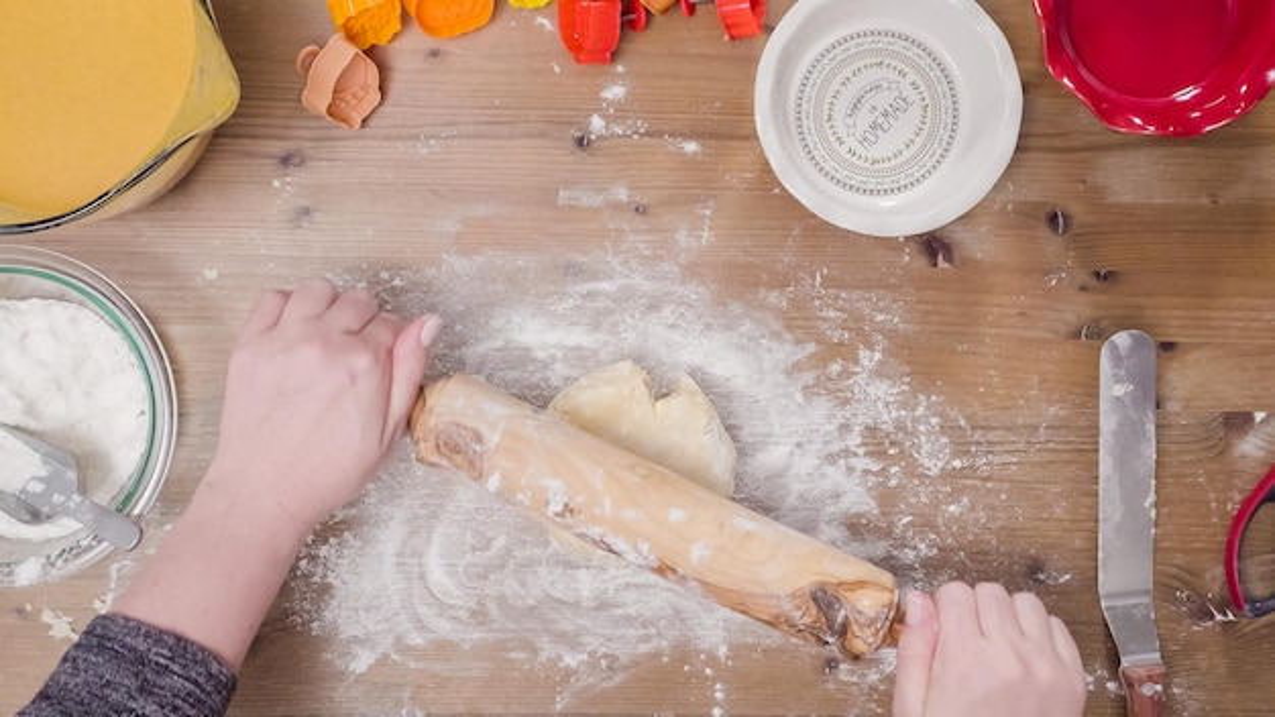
How far into the scene is the raw dough at (652, 422), counting from the camera?
(A) 0.49 metres (B) 0.12 metres (C) 0.24 metres (D) 0.99 metres
=> D
How far into the scene is the wooden rolling pin at (656, 518), counting from the camera?
(A) 0.93 metres (B) 0.54 metres
=> A
How far into the scene is the plastic cookie cutter at (339, 82), counting from the camera?
(A) 1.00 metres (B) 1.77 metres
=> A
How far into the scene is the surface at (1159, 227), counting from the camera?
(A) 0.57 metres (B) 1.02 metres
=> B
How far into the scene is the surface at (671, 408), counting from the camera?
(A) 0.99 metres (B) 1.75 metres
=> A
How far into the scene is the surface at (351, 178), counting from the camera?
(A) 1.47 metres (B) 1.02 metres
=> B
From the camera, how far is the surface at (754, 282)?
(A) 1.02 metres (B) 2.04 metres
=> A
